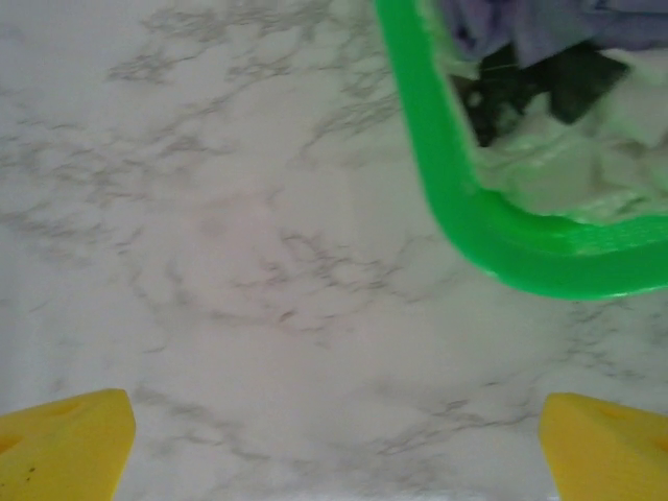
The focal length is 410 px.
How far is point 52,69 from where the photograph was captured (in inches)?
14.59

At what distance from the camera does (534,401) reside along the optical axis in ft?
0.842

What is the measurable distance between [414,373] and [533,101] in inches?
7.23

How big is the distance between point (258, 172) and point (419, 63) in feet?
0.514

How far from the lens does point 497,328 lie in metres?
0.264

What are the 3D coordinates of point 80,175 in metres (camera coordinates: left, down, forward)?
(0.222, -0.069, 0.357)

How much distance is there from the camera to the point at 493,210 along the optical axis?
0.843 ft

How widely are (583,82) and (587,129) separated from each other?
0.031 m

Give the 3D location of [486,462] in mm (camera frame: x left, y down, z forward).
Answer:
(-99, 135, 263)

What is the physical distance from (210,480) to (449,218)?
273mm

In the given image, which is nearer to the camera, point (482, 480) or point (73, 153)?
point (482, 480)

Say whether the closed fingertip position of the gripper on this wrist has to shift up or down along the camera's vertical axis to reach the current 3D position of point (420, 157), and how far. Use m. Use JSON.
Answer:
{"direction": "up", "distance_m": 0.080}

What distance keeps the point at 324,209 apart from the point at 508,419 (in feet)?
0.609

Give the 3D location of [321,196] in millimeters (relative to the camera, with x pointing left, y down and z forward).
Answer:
(9, -41, 299)

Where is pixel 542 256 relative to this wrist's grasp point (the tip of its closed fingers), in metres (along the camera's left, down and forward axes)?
(-0.089, -0.035, 0.082)

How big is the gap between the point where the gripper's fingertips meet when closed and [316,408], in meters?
0.214

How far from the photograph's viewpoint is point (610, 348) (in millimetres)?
247

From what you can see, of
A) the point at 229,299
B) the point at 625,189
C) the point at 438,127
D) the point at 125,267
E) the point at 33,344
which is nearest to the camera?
the point at 438,127

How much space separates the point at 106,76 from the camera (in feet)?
1.163

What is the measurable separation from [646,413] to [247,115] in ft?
0.995

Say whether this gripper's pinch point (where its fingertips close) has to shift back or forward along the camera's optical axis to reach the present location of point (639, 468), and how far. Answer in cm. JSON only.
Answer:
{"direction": "back", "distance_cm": 2.8}

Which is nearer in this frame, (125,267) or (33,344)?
(125,267)

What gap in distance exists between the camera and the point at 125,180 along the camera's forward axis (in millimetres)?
345

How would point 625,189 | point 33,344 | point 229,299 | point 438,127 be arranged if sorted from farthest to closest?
point 33,344
point 229,299
point 625,189
point 438,127

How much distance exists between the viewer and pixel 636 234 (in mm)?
186

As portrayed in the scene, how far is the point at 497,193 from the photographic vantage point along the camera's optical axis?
10.20 inches

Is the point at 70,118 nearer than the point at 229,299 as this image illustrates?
No
